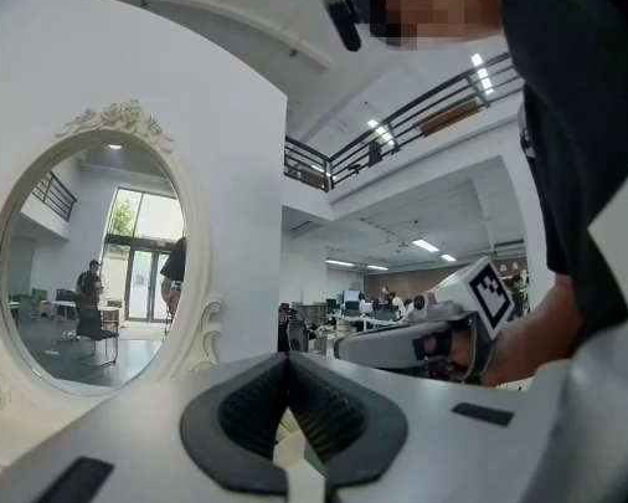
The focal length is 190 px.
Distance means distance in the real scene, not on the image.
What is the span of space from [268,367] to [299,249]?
416.6 centimetres

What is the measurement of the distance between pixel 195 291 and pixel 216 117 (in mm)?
521

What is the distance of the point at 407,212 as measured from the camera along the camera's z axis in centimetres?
316.1

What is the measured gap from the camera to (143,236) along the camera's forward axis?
30.3 cm

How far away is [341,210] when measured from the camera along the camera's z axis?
9.946ft

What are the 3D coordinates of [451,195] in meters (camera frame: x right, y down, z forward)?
(1.997, -0.828, 2.428)

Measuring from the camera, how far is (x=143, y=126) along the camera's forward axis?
0.915 feet

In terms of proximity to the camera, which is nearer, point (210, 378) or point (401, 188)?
point (210, 378)

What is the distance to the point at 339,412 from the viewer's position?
6.2 cm

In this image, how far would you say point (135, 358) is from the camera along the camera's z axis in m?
0.23

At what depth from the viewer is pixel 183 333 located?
28.4cm

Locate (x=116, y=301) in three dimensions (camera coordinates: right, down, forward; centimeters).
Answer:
(-39.7, 9.4, 24.6)

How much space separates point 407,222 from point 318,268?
2236 mm

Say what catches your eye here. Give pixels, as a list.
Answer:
- mirror [91, 263]

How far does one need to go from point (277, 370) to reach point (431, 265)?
5813 millimetres

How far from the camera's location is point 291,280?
393.2 cm

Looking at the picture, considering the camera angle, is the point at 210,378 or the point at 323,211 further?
the point at 323,211

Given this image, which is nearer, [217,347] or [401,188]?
[217,347]
